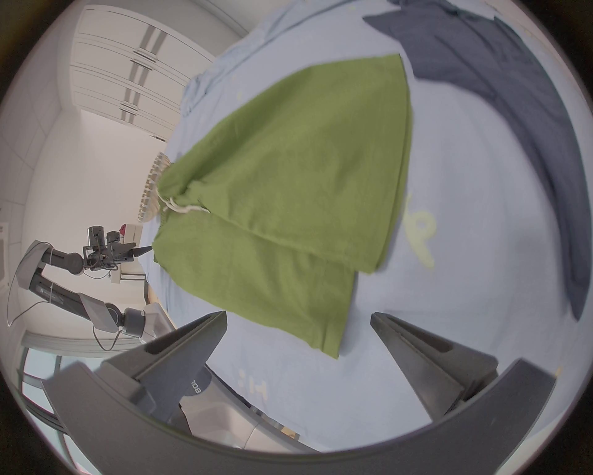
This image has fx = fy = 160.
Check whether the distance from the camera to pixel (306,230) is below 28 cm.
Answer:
yes
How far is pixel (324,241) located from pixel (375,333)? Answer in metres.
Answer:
0.077 m
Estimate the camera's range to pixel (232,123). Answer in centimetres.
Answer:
18.6 cm
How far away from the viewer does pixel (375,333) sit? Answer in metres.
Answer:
0.094 m
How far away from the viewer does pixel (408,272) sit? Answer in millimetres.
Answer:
90 mm
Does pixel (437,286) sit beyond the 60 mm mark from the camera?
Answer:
yes
